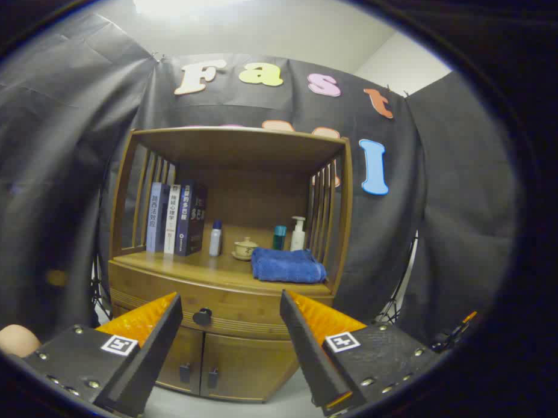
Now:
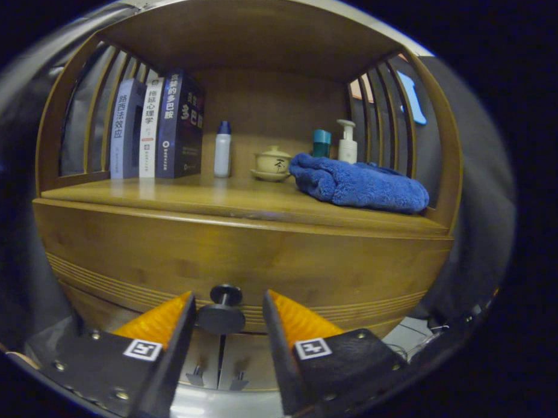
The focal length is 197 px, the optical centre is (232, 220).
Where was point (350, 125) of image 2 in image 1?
[300, 220]
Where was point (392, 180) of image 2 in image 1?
[292, 267]
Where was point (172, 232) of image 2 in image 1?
[188, 288]
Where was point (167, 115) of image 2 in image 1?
[182, 217]
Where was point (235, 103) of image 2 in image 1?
[227, 200]
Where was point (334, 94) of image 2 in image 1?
[298, 190]
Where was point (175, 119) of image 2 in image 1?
[187, 220]
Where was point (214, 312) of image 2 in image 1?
[200, 316]
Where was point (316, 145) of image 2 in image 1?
[275, 237]
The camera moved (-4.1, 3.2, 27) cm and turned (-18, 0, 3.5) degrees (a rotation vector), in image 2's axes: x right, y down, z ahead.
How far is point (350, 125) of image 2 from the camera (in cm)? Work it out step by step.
Match in image 1: (300, 220)
Lens distortion: too large to triangulate
Estimated depth ≈ 33.3 cm
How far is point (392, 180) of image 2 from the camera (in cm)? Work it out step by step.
Match in image 1: (292, 267)
Lens distortion: too large to triangulate
Estimated depth ≈ 16.8 cm
